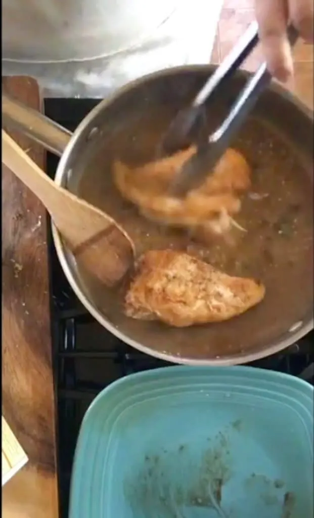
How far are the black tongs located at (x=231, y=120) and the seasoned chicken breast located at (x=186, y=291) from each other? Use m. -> roughly 0.210 m
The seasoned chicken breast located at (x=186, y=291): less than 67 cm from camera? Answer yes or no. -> No.
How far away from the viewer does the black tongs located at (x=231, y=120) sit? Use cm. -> It's 102.2 cm away.
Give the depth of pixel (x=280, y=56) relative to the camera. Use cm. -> 89.7 cm or so.
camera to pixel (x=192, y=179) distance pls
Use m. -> About 1.061 m from the camera.
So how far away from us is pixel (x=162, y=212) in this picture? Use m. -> Estimated at 1.075 m.
